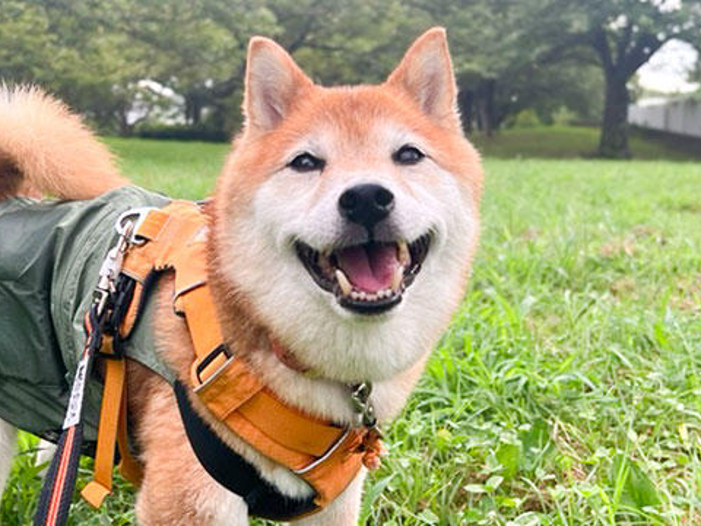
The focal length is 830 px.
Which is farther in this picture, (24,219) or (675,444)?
(675,444)

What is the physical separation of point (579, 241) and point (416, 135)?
319 cm

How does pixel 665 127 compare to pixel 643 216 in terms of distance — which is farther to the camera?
pixel 665 127

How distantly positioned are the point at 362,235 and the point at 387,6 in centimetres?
2233

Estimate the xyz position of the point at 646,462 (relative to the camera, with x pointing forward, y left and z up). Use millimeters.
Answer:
(2353, -809, -548)

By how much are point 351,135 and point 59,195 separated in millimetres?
1010

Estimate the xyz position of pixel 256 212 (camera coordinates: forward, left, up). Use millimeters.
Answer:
(1566, 180, 96)

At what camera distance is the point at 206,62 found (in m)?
20.1

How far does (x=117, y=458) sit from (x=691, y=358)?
196 cm

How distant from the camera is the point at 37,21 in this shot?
1886cm

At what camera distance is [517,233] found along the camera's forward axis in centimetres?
533

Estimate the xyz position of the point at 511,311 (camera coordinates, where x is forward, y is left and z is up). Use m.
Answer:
(3.26, -0.62, -0.19)

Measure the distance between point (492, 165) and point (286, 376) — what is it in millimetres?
13451

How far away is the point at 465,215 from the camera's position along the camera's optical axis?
166 cm

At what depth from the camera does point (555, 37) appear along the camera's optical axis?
23.4 meters

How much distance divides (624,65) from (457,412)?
943 inches

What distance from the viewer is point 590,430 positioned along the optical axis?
257 centimetres

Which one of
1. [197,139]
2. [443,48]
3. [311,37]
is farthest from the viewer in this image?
[197,139]

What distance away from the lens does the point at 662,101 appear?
35.6m

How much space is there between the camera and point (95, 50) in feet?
64.5

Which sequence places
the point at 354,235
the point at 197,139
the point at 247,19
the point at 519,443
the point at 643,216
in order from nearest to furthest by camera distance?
the point at 354,235, the point at 519,443, the point at 643,216, the point at 247,19, the point at 197,139

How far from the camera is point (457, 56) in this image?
23.2 m

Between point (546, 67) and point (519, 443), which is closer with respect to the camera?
point (519, 443)
